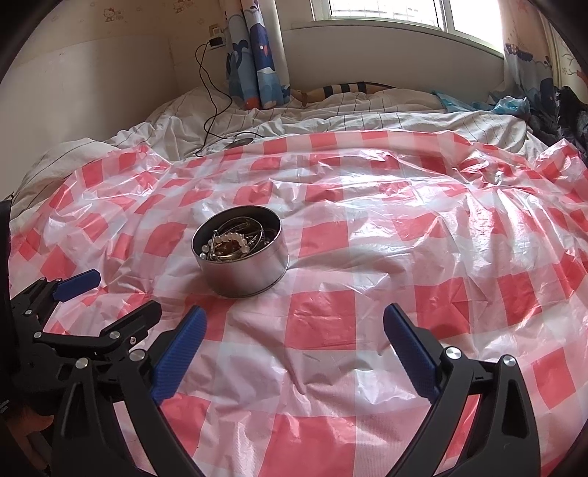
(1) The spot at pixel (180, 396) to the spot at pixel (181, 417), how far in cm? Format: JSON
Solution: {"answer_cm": 2.1}
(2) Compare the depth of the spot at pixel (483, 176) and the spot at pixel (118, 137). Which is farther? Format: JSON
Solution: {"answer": "spot at pixel (118, 137)"}
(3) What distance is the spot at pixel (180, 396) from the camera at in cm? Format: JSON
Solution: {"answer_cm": 14.3}
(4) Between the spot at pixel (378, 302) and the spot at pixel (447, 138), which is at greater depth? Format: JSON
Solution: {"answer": "spot at pixel (447, 138)"}
